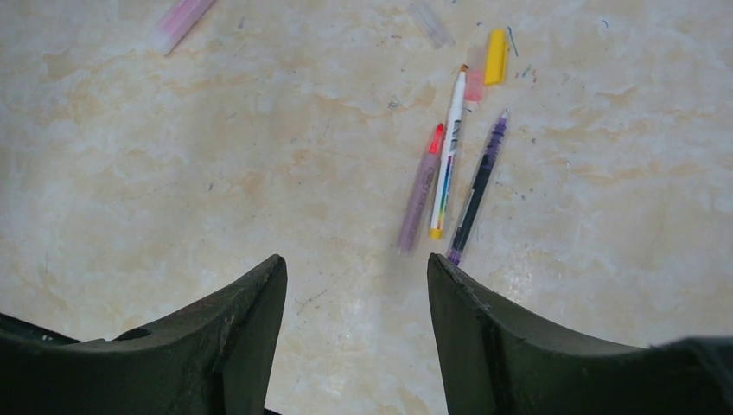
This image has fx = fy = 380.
How far does the surface at (x=206, y=199) lie from the point of view of this shot?
Answer:
32.1 centimetres.
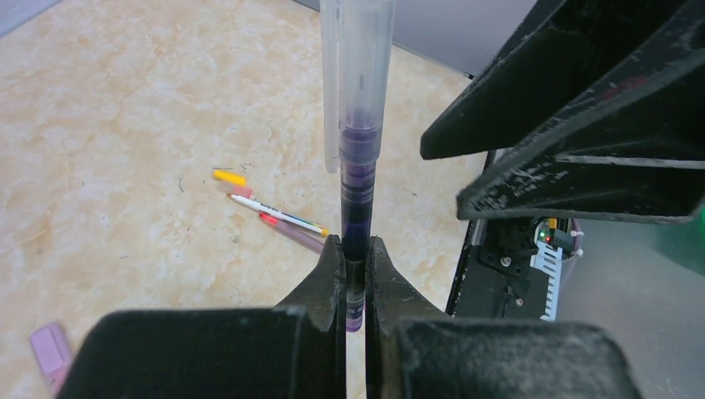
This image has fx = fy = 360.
How far does the surface at (x=664, y=195) lie from the point of view of this shot?
Answer:
12.4 centimetres.
